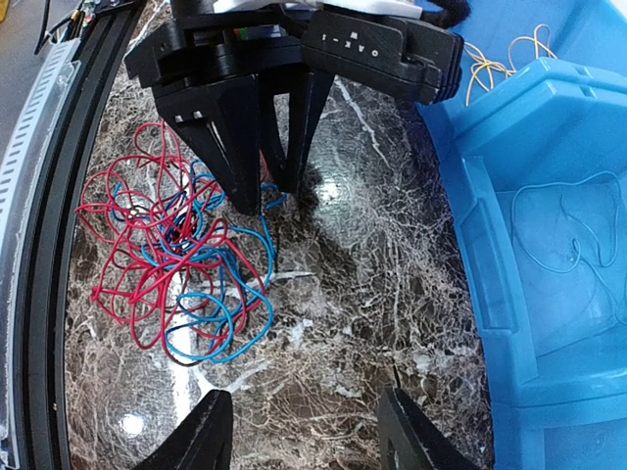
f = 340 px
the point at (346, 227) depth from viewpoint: 9 inches
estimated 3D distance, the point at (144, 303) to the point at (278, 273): 4 inches
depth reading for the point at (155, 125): 10 inches
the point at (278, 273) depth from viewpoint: 8 inches
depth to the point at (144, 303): 8 inches
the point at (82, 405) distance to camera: 7 inches
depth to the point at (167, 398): 7 inches
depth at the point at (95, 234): 9 inches
